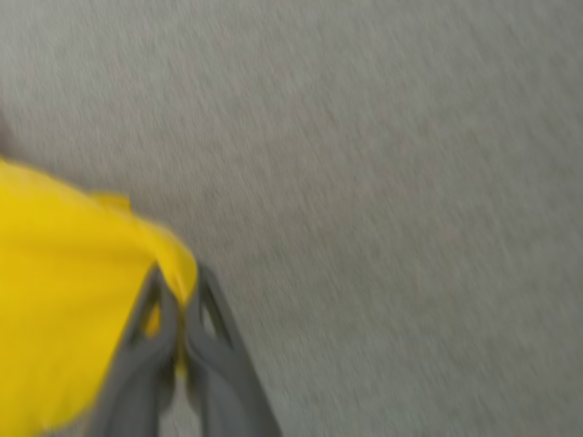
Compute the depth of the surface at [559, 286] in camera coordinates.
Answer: Approximately 16.1 cm.
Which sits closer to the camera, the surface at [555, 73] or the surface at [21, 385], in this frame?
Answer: The surface at [21, 385].
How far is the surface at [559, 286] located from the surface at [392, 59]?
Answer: Approximately 10.0 cm.
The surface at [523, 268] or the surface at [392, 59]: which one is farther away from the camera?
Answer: The surface at [392, 59].
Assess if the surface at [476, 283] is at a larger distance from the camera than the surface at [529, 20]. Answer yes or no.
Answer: No.
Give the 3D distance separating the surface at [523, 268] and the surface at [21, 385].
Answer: Approximately 17.0 cm.
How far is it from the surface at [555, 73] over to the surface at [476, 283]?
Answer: Approximately 8.3 cm.
